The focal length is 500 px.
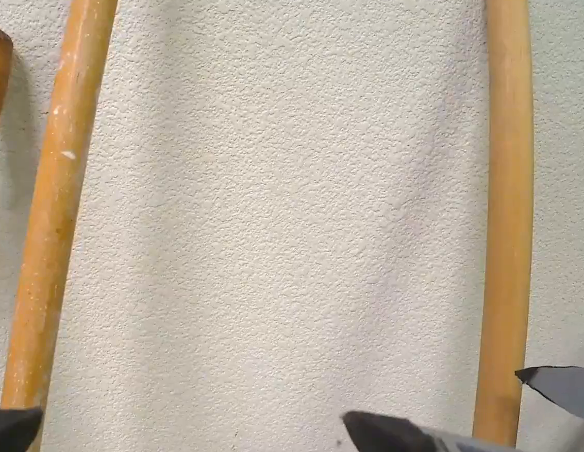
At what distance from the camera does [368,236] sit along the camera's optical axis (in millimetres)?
438

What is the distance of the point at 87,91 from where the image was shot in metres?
0.24

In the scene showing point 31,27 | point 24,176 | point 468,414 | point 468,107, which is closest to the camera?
point 31,27

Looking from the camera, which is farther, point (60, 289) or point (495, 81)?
point (495, 81)

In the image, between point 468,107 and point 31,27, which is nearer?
point 31,27

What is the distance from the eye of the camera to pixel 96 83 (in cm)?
25.1

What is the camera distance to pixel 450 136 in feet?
1.42

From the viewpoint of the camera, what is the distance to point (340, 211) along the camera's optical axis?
425mm

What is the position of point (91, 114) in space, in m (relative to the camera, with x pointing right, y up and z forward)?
(-0.101, 0.060, 0.250)

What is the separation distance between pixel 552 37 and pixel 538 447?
0.44 m

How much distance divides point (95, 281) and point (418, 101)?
0.962 ft

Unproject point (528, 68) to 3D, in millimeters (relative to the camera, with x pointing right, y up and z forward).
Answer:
(171, 114, 379)

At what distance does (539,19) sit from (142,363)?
17.23 inches

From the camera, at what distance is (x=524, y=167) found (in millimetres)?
371

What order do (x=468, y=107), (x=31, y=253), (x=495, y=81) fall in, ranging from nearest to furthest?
(x=31, y=253) < (x=495, y=81) < (x=468, y=107)

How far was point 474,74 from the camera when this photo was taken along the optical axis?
16.65 inches

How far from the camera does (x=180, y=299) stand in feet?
1.34

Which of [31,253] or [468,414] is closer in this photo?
[31,253]

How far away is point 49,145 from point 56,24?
139 millimetres

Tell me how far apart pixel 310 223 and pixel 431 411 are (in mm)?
250

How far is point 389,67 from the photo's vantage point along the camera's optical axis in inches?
15.80

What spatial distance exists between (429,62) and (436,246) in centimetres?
15.4

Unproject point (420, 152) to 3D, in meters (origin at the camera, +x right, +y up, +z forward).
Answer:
(0.105, 0.060, 0.429)
